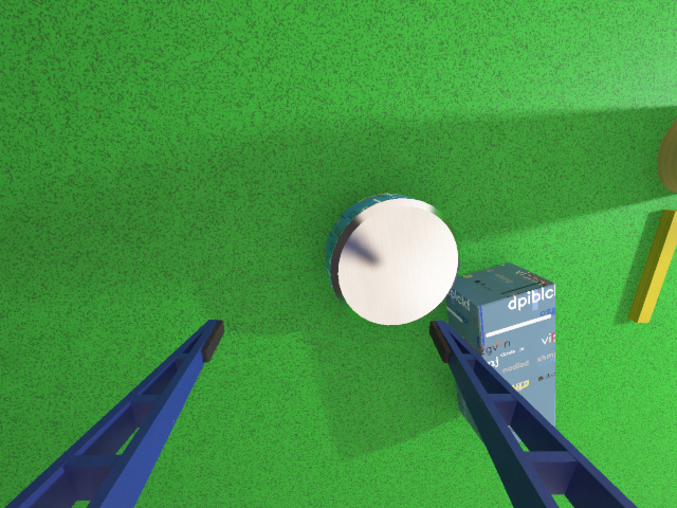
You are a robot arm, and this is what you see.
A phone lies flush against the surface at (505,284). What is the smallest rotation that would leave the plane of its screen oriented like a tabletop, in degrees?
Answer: 90 degrees
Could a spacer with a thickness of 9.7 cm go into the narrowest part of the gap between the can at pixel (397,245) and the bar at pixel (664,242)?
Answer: Yes
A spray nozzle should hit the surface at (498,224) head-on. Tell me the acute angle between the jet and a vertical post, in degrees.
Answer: 0 degrees
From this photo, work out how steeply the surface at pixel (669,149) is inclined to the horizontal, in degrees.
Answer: 90 degrees
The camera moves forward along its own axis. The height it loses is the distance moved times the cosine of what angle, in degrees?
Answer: 20 degrees
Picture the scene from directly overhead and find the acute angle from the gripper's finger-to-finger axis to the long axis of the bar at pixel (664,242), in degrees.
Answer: 88 degrees
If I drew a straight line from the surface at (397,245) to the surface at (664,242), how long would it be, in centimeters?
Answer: 24.1 cm
